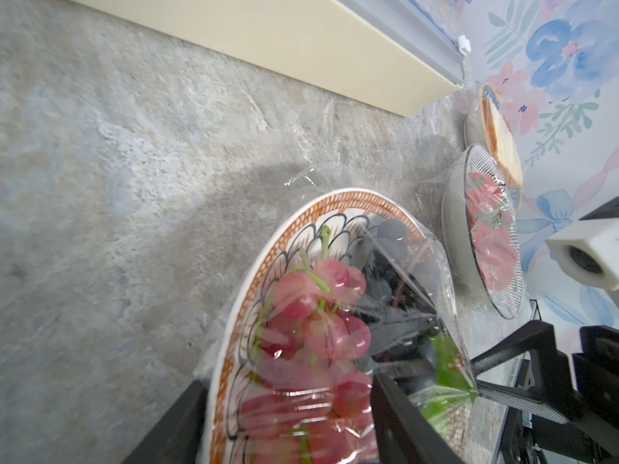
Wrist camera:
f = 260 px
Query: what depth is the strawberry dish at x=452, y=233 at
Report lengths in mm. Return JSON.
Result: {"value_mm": 287}
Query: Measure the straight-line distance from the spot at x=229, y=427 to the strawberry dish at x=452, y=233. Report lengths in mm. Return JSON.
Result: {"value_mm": 277}
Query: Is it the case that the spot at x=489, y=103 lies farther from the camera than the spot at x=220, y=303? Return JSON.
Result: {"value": true}
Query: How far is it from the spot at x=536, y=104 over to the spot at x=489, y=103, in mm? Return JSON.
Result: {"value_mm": 211}
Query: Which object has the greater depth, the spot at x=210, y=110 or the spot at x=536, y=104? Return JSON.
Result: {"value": "spot at x=536, y=104"}
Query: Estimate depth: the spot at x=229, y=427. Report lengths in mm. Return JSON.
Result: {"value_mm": 83}
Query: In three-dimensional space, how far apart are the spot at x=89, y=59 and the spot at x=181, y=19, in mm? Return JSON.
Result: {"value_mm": 43}
